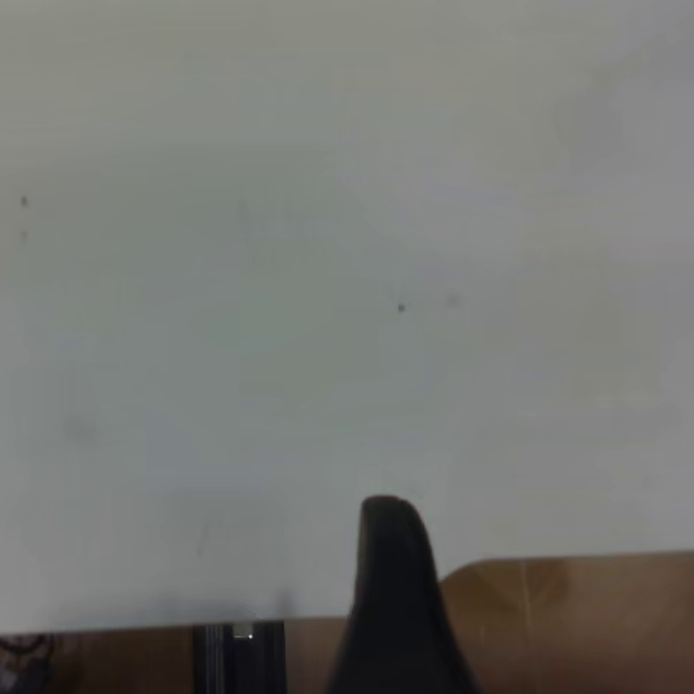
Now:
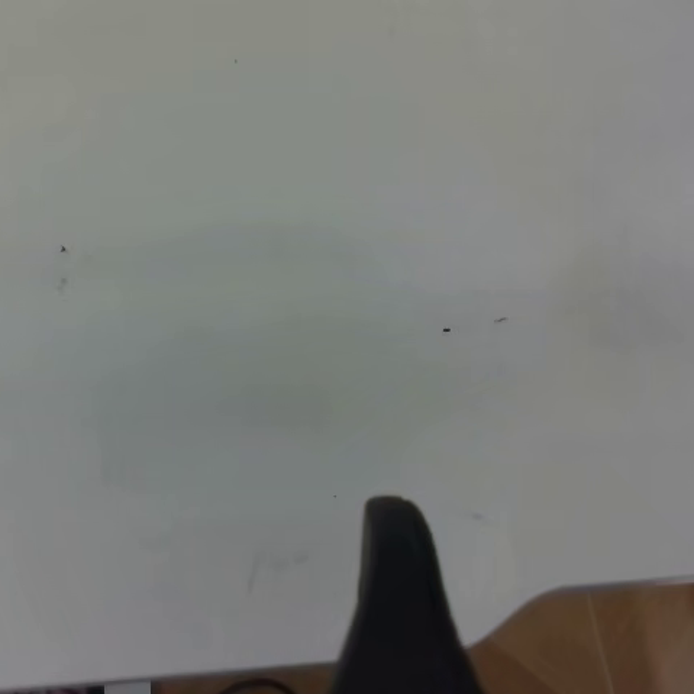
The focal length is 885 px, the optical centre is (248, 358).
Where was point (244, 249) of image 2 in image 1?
[205, 214]
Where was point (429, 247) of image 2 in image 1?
[389, 222]
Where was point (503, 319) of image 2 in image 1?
[453, 302]
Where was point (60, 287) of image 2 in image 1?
[18, 244]
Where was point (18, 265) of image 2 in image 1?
out of view
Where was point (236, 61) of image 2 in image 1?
[206, 0]
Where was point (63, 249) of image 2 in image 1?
[21, 203]
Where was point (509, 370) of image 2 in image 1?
[454, 354]
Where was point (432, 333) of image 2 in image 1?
[384, 313]
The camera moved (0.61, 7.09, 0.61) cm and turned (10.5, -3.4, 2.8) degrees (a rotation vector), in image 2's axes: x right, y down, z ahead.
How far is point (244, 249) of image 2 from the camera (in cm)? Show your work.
In image 1: (205, 214)
Lens distortion: small
With the camera's turn undone = (205, 214) rotated by (-10.5, 3.4, -2.8) degrees = (255, 378)
Shift in y = 378 - 249 = 129 px
Pixels from centre = 378 - 358 = 20 px
Depth = (focal length · move down - pixels from centre · move ahead) / shift = (885 · 7.09 - 20 · 0.61) / 129 = (6274.65 - 12.2) / 129 = 6262.45 / 129 = 48.5 cm
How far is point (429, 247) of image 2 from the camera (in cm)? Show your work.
In image 1: (389, 222)
Lens distortion: small
With the camera's turn undone = (389, 222) rotated by (-10.5, 3.4, -2.8) degrees = (439, 377)
Shift in y = 377 - 247 = 130 px
Pixels from centre = 377 - 358 = 19 px
Depth = (focal length · move down - pixels from centre · move ahead) / shift = (885 · 7.09 - 19 · 0.61) / 130 = (6274.65 - 11.59) / 130 = 6263.06 / 130 = 48.2 cm
